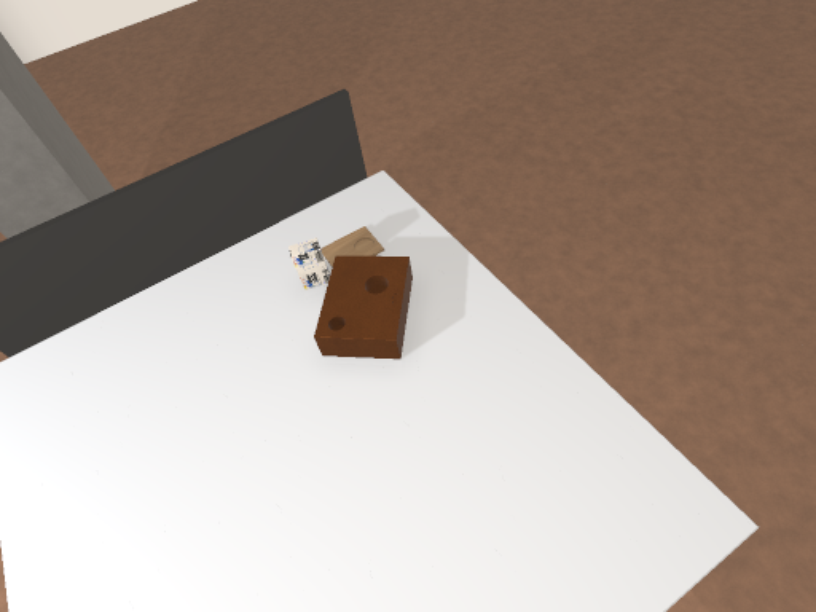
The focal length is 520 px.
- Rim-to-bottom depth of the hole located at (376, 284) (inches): 1.2
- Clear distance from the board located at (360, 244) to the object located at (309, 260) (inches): 0.4
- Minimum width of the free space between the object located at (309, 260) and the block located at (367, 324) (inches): 0.8
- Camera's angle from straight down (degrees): 38
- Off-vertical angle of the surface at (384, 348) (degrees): 1
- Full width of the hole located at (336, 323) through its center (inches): 1.3
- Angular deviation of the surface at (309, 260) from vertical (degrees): 1
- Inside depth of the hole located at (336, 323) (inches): 1.1
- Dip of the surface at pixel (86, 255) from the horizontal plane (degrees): 90
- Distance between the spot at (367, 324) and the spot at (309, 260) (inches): 7.7
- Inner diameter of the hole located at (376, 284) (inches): 1.8
